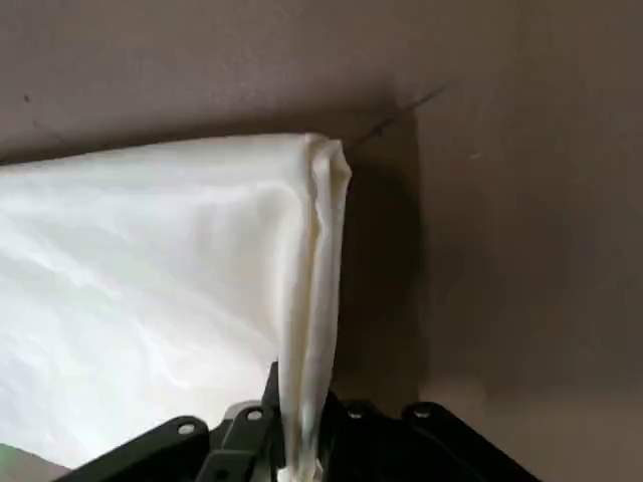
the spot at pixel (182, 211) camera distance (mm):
116
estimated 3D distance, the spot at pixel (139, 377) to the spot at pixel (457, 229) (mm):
155
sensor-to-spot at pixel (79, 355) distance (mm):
189
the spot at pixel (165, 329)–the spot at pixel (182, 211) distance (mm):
59
